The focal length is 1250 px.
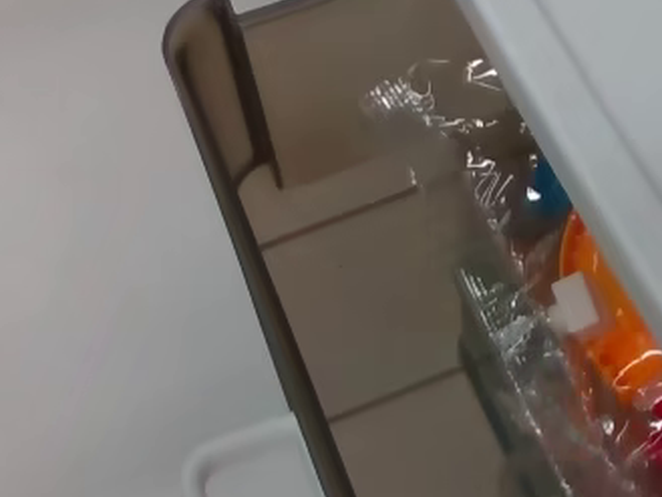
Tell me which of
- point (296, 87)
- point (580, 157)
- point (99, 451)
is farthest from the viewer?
point (99, 451)

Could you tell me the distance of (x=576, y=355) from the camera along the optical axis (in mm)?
321

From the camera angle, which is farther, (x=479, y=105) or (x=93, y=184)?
(x=93, y=184)

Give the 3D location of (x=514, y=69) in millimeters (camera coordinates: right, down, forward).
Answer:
(42, -42, 290)

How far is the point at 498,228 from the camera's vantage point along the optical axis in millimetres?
338

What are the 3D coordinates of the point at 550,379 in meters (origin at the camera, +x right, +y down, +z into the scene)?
(0.057, 0.034, 0.321)

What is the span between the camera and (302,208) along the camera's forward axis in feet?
1.290

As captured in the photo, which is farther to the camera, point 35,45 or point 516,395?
point 35,45

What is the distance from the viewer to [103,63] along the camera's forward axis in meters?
0.657

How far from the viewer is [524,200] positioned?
0.336 meters

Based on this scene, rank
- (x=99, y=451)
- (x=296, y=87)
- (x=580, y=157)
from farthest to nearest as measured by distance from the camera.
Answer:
(x=99, y=451) > (x=296, y=87) > (x=580, y=157)

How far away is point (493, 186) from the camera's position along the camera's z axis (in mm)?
340

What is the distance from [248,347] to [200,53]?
0.263 meters

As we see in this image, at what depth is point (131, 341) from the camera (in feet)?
1.917

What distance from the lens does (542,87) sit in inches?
11.28

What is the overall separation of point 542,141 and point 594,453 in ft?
0.270

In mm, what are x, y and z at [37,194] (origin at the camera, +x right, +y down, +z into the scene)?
(-145, -27, 627)

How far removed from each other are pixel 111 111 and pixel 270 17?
12.63 inches

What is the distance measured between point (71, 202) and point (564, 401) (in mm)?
363

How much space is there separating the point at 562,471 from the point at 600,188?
8.1 centimetres

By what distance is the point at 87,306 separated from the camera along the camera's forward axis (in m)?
0.595

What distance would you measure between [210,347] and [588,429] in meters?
0.291

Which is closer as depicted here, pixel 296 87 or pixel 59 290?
pixel 296 87
